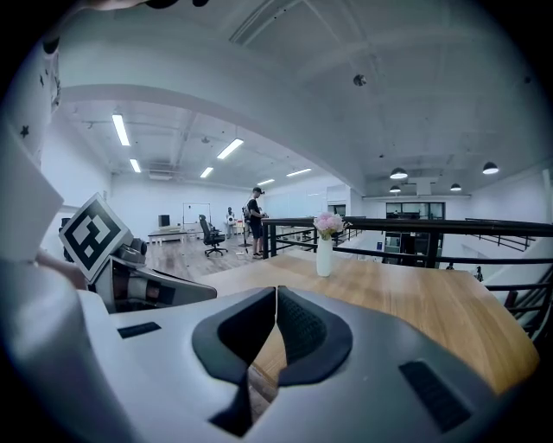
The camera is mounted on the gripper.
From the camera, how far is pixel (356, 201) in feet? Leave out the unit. 16.0
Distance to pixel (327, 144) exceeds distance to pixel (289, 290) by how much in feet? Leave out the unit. 7.6
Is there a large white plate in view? No.
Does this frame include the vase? Yes.
